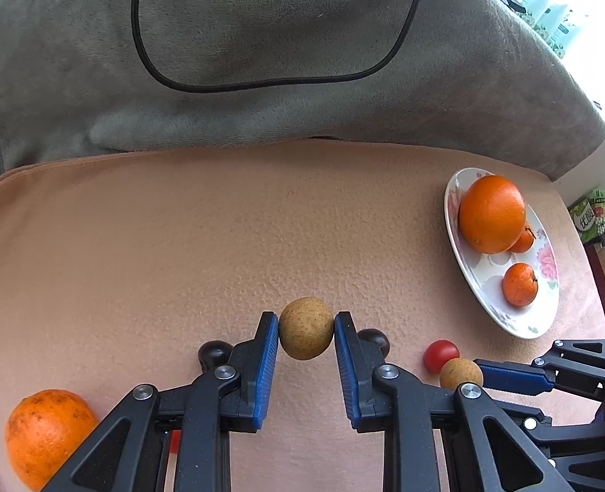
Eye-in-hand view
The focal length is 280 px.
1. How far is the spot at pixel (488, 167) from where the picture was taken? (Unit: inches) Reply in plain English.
Close to 11.3 in.
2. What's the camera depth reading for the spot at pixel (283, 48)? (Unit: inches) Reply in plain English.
The depth is 5.5 in.
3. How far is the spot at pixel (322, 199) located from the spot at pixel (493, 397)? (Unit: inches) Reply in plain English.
The distance is about 8.8 in.
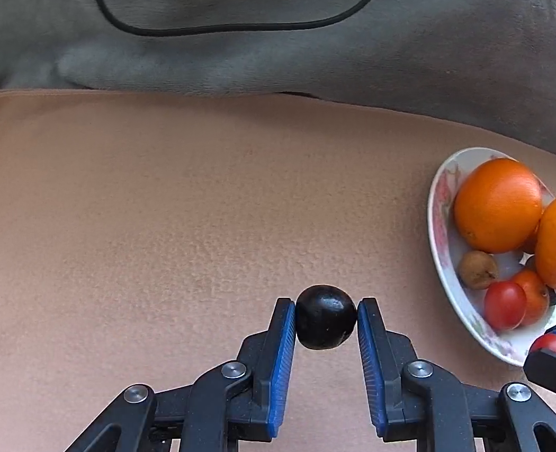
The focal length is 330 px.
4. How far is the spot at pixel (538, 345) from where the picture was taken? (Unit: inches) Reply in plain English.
Close to 4.5 in.
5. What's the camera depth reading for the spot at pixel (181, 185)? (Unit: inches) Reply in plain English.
The depth is 7.9 in.
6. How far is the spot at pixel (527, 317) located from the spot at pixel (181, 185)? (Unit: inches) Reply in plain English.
The distance is about 9.9 in.
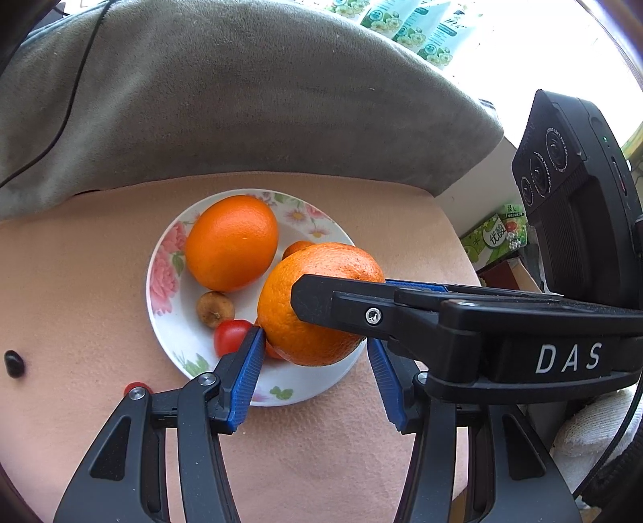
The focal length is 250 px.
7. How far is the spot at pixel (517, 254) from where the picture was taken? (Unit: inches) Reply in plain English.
Close to 26.1 in.
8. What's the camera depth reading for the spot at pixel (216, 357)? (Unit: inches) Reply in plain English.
The depth is 6.0 in.
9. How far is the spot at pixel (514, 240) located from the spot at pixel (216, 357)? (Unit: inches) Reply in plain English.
The distance is about 29.4 in.
